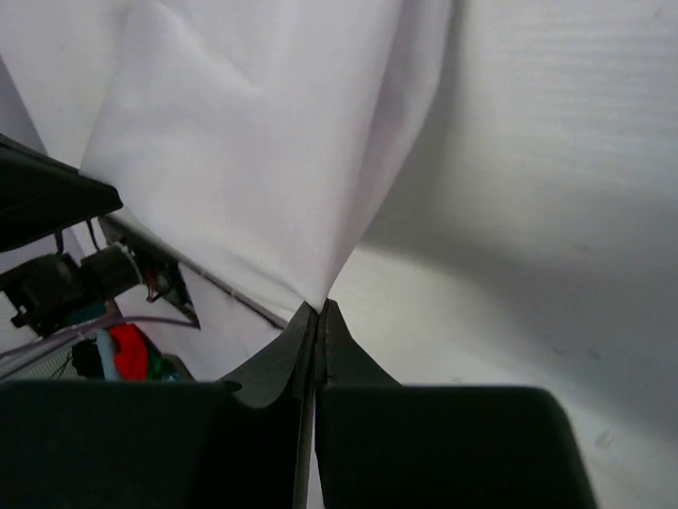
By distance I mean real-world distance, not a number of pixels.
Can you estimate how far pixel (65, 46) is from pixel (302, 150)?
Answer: 14.8 inches
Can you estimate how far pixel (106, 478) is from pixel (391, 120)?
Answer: 6.7 inches
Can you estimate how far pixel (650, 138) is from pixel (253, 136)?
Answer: 6.8 inches
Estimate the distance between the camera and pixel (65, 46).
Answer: 16.4 inches
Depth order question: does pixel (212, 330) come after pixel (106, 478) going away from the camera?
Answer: yes
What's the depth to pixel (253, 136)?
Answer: 8.7 inches
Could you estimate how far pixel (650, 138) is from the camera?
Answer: 5.3 inches
